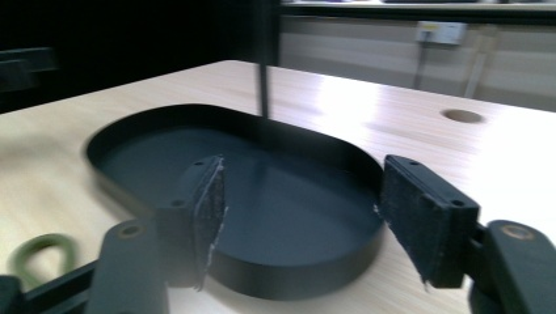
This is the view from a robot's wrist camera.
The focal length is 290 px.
Which is further off, point (505, 195) or point (366, 17)?
Answer: point (366, 17)
Camera distance of point (449, 45) in cm?
Answer: 118.1 centimeters
Kindly provide the distance between point (366, 17) and point (433, 96). Report lengths in cm.
Answer: 96.7 centimeters
Which sits in front relative to the camera, point (340, 285) or point (321, 144)?
Answer: point (340, 285)
what is distance of point (433, 96) to the camera
Report lengths in cm.
Answer: 45.3 centimeters
Point (206, 300): less than 10 centimeters from camera? True or false?
Answer: false
